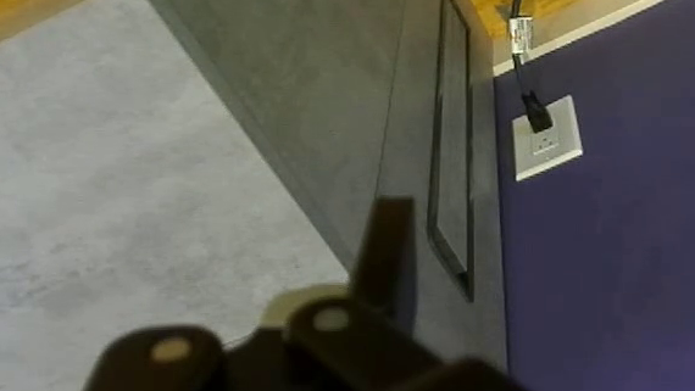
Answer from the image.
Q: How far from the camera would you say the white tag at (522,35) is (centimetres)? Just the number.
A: 98.0
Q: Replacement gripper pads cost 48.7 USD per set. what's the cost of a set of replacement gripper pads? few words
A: 48.7 USD per set
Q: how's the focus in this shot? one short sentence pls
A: The dark parts in the foreground are blurry and the rest is a bit soft.
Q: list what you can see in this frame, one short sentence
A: A grey panelled surface, a purple-blue wall with a white outlet and black plug, some yellow-orange wood, and dark gripper parts up front.
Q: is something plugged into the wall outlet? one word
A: Yes
